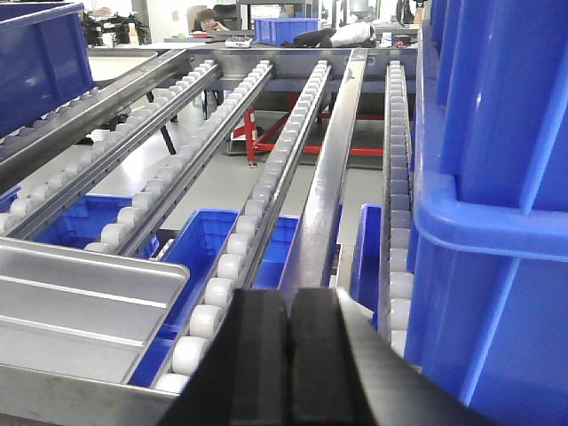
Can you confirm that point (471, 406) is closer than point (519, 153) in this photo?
No

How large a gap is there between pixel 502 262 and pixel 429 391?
0.167 m

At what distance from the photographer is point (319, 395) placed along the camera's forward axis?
77mm

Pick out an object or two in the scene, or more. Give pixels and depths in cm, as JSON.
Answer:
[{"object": "large blue crate", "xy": [497, 177], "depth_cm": 20.0}]

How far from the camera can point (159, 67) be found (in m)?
1.046

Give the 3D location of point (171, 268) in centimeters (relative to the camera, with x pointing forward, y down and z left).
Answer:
(40.5, 6.7, 10.5)

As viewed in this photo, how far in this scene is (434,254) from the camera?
23.9 centimetres

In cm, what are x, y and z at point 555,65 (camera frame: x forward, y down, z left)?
(17.3, -5.2, -10.6)

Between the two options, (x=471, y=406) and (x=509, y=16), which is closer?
(x=509, y=16)

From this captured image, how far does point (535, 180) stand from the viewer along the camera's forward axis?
0.189 meters

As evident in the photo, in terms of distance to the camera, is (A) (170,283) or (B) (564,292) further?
(A) (170,283)

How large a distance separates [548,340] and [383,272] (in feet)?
0.697

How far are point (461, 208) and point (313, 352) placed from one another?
137 millimetres

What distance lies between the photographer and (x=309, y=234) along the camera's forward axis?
1.424 ft

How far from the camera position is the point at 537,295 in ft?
0.728

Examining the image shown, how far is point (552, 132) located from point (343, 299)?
128mm

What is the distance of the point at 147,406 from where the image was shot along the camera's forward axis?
294mm

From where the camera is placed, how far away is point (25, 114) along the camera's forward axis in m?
0.750
